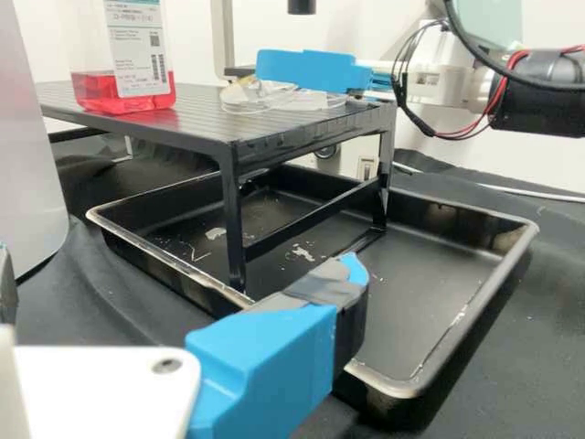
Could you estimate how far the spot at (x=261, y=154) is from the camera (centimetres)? 27.1cm.
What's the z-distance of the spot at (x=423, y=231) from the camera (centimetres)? 46.5cm.
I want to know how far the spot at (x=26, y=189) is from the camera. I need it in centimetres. 37.8cm.
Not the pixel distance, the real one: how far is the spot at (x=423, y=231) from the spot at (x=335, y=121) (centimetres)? 19.7cm.
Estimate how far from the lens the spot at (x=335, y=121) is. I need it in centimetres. 33.4cm.
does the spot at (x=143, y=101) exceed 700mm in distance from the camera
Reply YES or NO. NO.
